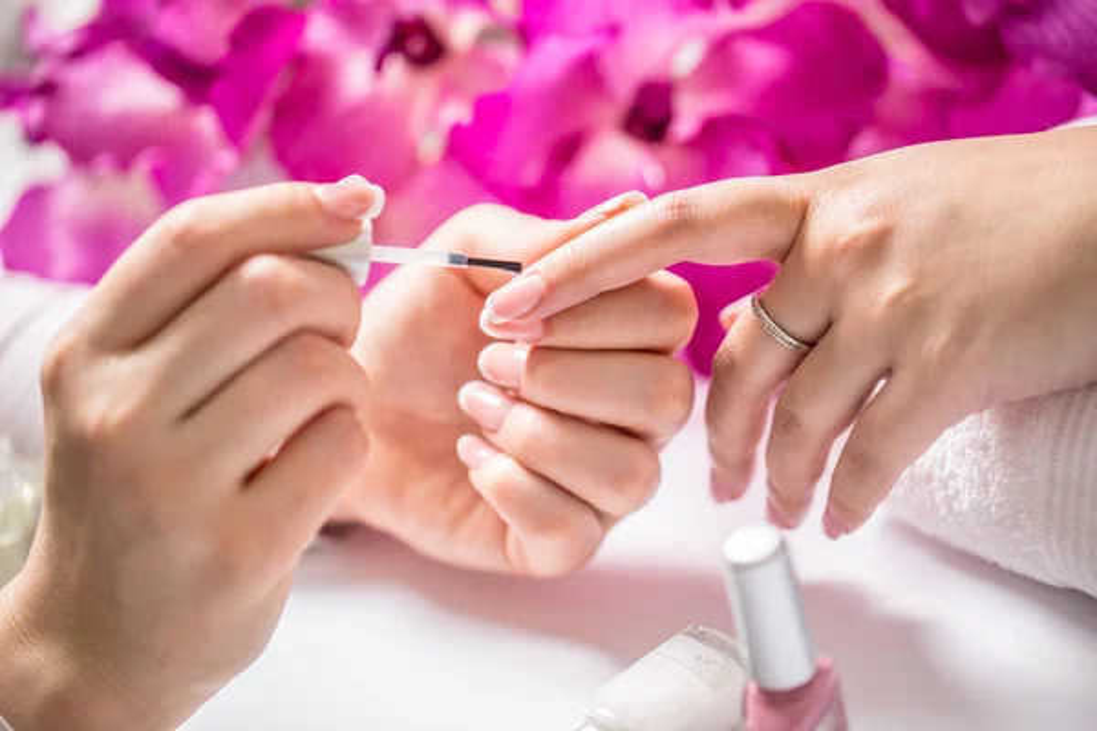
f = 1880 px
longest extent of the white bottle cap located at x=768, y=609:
3.2 centimetres
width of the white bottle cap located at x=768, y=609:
1.3 centimetres
